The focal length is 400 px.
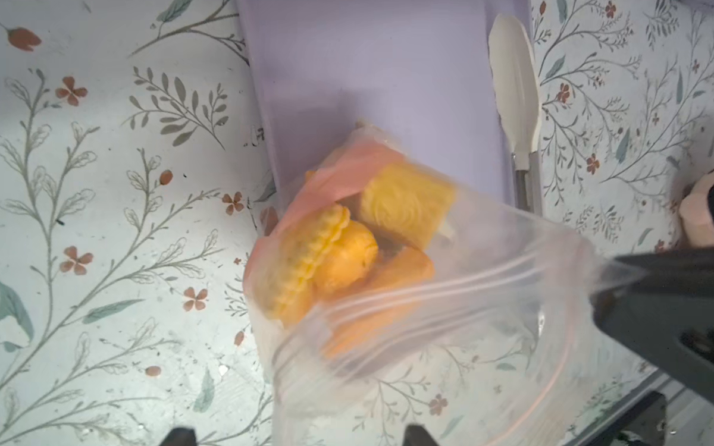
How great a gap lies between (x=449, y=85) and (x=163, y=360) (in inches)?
9.44

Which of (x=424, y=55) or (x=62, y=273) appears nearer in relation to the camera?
(x=62, y=273)

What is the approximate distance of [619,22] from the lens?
0.382 meters

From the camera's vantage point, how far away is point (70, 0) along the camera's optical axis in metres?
0.165

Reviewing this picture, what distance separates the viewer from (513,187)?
0.328 metres

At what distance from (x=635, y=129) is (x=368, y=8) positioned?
0.315 meters

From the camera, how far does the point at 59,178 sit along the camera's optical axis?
17.0cm

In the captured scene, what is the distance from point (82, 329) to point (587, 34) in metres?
0.419

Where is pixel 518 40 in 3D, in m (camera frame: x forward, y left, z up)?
(0.310, -0.116, 0.126)

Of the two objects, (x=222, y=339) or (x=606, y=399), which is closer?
(x=222, y=339)

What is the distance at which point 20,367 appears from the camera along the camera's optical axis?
17.0 centimetres

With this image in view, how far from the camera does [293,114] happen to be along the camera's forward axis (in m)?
0.223

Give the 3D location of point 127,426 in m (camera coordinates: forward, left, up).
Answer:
(0.197, 0.121, -0.100)

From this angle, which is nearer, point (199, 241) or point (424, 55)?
point (199, 241)

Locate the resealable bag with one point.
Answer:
(474, 299)

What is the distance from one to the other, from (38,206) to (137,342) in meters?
0.078

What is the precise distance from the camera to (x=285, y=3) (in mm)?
214

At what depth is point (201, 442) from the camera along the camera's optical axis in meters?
0.219
